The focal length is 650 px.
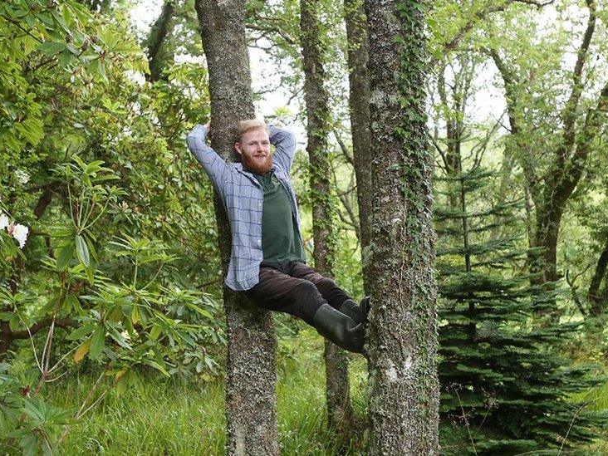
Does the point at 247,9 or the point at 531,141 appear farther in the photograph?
the point at 531,141

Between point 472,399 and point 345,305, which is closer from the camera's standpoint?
point 345,305

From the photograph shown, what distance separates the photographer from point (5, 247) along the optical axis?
11.6 ft

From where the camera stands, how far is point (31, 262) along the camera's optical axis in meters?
8.28

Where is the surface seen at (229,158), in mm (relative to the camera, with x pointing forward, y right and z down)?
(3892, -440, -413)

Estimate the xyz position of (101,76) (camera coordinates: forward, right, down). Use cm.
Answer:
(352, -108, -81)

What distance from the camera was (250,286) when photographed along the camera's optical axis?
3.70 m

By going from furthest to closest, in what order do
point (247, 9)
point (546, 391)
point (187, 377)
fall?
point (247, 9), point (187, 377), point (546, 391)

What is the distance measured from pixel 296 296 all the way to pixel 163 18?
9.50 meters

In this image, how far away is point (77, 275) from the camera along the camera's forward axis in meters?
3.52

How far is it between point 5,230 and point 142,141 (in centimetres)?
293

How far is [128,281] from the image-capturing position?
22.6 feet

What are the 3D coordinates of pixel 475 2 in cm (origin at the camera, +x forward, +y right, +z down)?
(906, 239, -314)

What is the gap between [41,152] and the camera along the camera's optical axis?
748 cm

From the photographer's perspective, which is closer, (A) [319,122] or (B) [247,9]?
(A) [319,122]

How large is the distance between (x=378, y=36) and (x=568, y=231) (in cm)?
1689

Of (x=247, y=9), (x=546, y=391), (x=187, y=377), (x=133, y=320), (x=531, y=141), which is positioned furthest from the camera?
(x=531, y=141)

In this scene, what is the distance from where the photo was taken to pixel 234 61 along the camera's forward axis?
12.5 ft

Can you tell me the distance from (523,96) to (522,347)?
7181 millimetres

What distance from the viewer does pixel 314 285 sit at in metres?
3.86

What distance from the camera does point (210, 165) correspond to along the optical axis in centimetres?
383

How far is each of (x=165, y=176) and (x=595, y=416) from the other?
4.55 metres

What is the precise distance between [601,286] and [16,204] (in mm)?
14147
